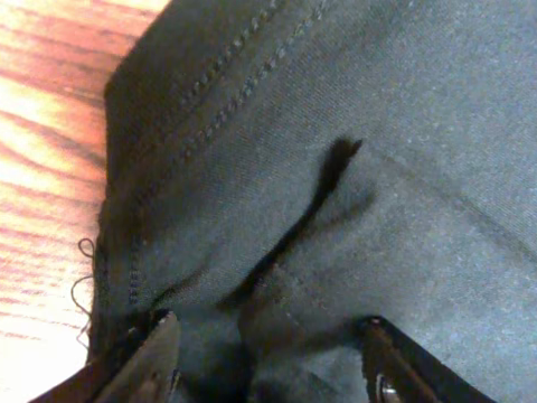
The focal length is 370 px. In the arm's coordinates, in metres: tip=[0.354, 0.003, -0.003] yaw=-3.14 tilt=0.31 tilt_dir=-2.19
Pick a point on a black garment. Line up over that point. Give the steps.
Black garment: pixel (462, 239)
Where the gripper would land: (269, 330)
Offset right in the picture ≈ 0.053 m
Offset up in the picture ≈ 0.023 m
Picture right, in the arm's axes = (cos(yaw), sin(yaw)) = (cos(-3.14), sin(-3.14)) = (-1.000, -0.002)
Picture up, in the arm's axes = (-sin(yaw), cos(yaw)) = (0.002, -1.000)
Move = offset right × picture right + offset up × picture up = 0.053 × (-1.000, -0.002) + 0.023 × (0.002, -1.000) = (-0.053, -0.023) m
New position = tip + move = (0.354, 0.003) + (-0.053, -0.023) = (0.301, -0.020) m
Distance to move = √((-0.053)² + (-0.023)²) = 0.058 m
Lined up to begin with (within 0.02 m)? 0.058 ≥ 0.02, so no
